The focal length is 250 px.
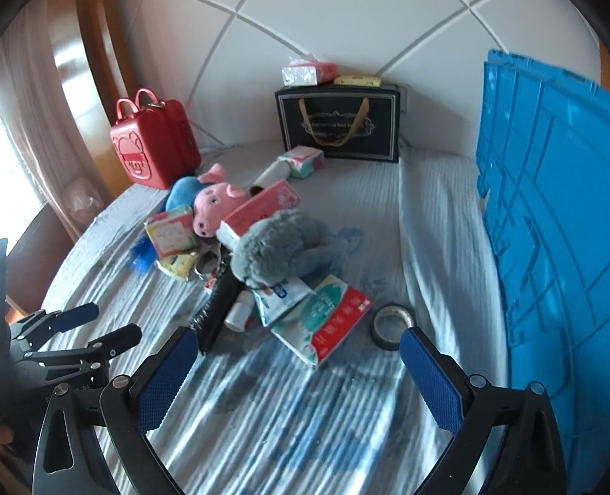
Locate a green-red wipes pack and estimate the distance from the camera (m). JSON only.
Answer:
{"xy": [324, 319], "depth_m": 0.270}

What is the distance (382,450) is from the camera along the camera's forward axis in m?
0.173

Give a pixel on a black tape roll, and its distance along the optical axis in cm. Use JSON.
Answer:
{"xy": [393, 326], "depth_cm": 27.1}

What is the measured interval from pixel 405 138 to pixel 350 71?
0.231 meters

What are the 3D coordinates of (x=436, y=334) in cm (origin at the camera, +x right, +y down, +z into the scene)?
(15.3, 9.9, 24.4)

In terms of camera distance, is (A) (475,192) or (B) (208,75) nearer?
(A) (475,192)

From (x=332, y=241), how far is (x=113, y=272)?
44.2 cm

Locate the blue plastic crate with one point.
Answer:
(552, 223)

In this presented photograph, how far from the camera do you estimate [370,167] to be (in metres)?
0.521

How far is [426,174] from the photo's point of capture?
483 mm

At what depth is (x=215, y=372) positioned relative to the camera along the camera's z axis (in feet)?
0.834

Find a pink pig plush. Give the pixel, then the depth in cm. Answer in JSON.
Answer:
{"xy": [216, 207], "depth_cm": 36.8}

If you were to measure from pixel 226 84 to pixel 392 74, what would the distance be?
468 mm

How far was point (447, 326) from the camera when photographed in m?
0.240

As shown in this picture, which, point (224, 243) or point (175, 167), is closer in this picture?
point (224, 243)

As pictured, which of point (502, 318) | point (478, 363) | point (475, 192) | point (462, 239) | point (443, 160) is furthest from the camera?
point (443, 160)

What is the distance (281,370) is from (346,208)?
29.1 centimetres

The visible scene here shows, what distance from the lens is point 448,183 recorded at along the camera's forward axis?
455 millimetres

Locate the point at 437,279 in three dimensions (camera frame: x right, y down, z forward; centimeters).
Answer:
(18.2, 4.3, 30.2)

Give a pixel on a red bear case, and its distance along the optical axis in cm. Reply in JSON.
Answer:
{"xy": [156, 144], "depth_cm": 46.8}

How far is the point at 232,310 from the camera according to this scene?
287 millimetres

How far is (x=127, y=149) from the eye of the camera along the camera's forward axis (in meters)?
0.512

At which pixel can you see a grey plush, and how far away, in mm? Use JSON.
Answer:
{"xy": [276, 252], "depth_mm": 276}
